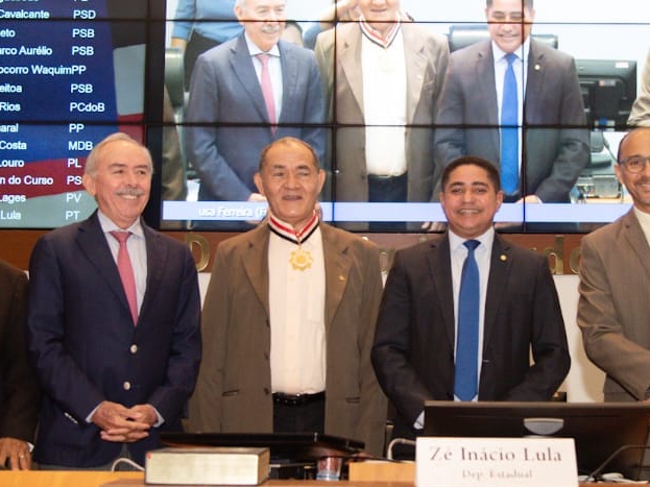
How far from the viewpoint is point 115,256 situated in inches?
120

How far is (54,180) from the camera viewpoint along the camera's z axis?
5.87 meters

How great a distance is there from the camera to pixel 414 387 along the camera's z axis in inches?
116

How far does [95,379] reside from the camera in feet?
9.58

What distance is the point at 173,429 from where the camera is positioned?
3.03 meters

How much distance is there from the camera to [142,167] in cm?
308

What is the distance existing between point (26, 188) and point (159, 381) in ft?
10.4

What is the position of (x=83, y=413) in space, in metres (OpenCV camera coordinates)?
(-0.61, 0.43, 2.79)

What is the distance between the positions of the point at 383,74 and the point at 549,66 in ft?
2.90

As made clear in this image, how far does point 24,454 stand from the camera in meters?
2.77

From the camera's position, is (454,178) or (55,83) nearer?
(454,178)

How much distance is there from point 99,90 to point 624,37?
2.81 meters

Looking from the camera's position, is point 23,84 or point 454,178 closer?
point 454,178

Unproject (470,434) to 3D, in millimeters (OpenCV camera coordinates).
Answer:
(234, 308, 1726)

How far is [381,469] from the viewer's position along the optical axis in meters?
1.78

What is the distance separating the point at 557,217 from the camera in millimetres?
5628

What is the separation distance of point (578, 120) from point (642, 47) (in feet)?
1.74

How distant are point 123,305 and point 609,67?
11.9ft

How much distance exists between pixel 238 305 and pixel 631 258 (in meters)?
1.14

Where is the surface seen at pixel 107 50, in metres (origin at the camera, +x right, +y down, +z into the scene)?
(-1.15, -1.03, 5.93)

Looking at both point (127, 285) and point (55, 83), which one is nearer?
point (127, 285)
